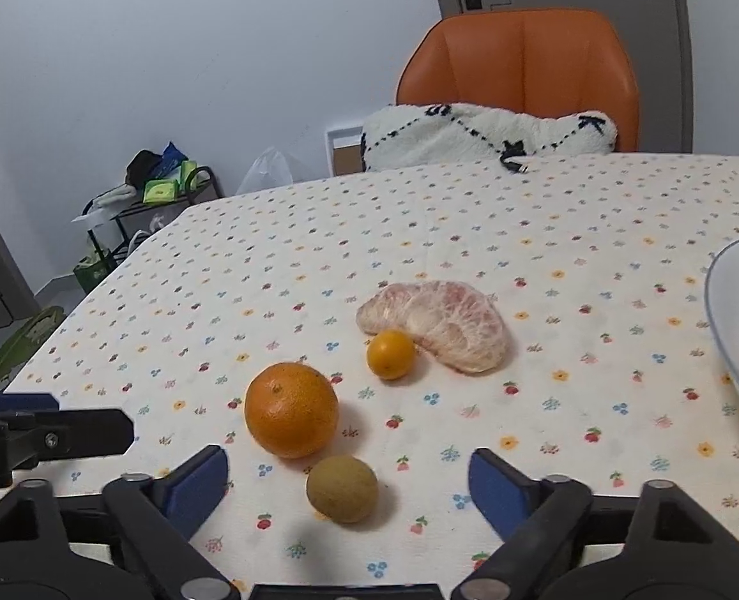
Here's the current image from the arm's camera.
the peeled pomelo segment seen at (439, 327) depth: 24.1 centimetres
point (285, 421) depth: 18.6 centimetres
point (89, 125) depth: 179.4 centimetres
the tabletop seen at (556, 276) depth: 27.8 centimetres
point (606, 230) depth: 31.4 centimetres
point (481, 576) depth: 5.8 centimetres
